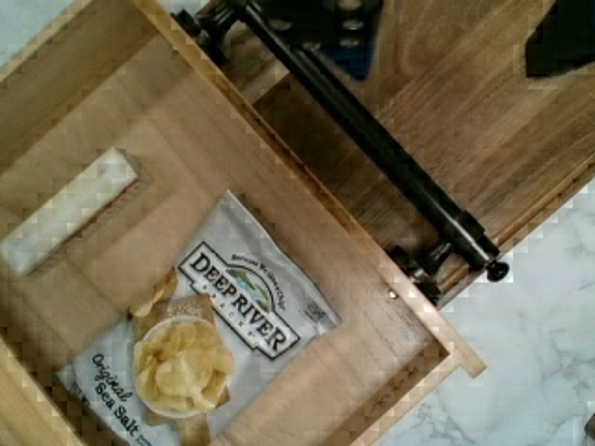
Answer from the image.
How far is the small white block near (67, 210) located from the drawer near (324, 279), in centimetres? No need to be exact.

20 cm

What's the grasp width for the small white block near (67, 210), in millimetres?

29 mm

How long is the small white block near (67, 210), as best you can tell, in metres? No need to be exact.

0.11 m

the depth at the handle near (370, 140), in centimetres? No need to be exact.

39 cm

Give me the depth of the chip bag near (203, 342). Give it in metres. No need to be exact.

0.40 m

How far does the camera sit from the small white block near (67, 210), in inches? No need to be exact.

17 in

